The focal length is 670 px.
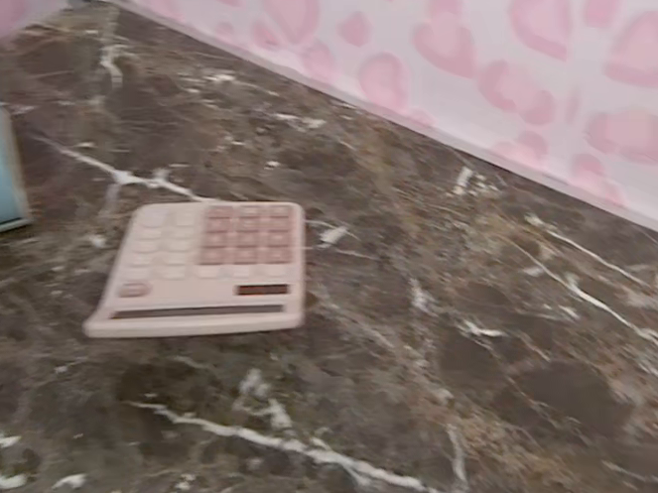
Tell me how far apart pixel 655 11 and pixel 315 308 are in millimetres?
330

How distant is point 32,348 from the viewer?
0.447 m

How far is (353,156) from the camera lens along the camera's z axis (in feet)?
1.925

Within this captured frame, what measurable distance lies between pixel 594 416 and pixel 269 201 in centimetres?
28.3

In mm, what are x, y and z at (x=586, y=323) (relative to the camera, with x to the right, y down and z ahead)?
(183, 50, 456)

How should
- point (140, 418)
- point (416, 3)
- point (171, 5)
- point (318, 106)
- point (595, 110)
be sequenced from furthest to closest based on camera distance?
point (171, 5) → point (318, 106) → point (416, 3) → point (595, 110) → point (140, 418)

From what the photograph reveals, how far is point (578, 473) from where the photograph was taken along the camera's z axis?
38.2 centimetres

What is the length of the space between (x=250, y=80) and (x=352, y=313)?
11.86 inches

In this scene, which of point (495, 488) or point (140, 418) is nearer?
point (495, 488)

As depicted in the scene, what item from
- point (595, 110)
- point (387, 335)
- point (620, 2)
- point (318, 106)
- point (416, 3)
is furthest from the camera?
point (318, 106)

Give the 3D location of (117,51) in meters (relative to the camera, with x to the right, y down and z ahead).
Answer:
(-0.208, -0.189, 0.703)

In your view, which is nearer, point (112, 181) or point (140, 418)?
point (140, 418)

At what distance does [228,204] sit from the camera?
517 millimetres

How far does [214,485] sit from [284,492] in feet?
0.121

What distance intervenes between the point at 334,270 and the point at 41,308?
0.618 ft

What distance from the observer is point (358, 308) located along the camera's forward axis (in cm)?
46.7

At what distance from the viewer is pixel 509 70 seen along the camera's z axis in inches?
22.37

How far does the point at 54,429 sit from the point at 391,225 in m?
0.253

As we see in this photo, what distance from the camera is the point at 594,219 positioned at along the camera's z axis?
53.0 centimetres

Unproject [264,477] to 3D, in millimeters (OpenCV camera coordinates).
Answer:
(-30, 114, 385)

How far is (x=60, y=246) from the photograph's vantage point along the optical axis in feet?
1.660

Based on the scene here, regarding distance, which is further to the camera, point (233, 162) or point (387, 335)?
point (233, 162)

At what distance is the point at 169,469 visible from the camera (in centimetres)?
39.1
